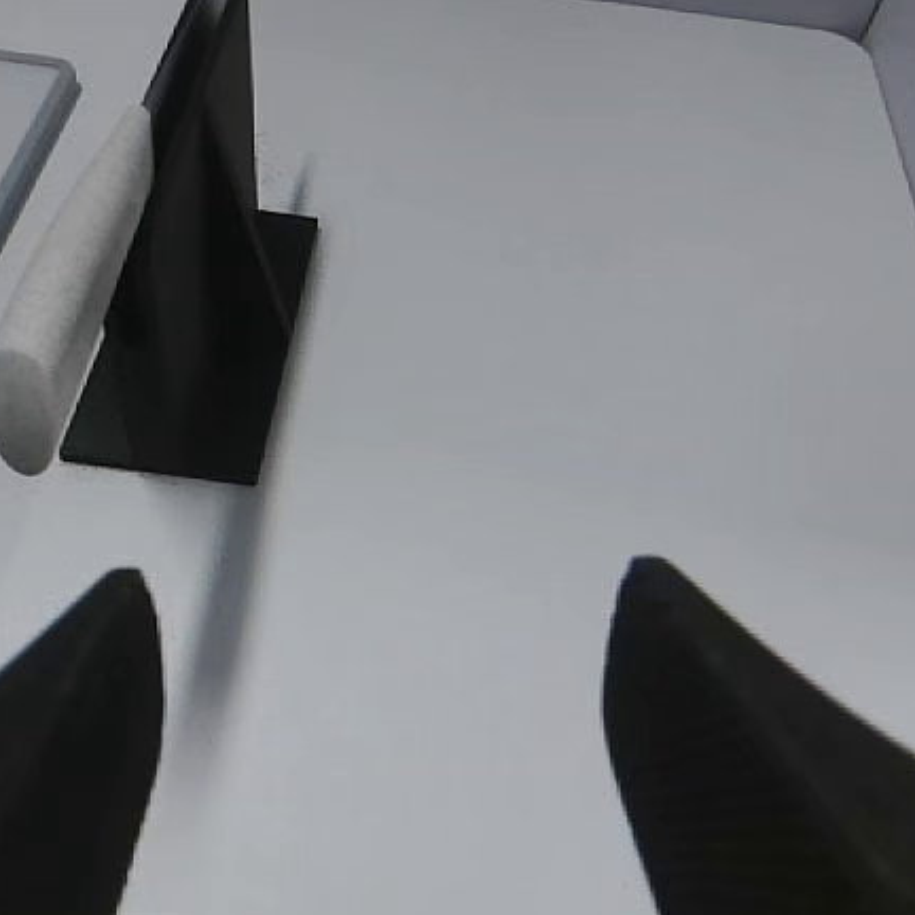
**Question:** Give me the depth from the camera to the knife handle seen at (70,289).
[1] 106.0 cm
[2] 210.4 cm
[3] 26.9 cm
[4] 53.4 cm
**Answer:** [3]

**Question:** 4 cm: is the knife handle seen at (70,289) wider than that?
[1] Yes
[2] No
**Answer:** [2]

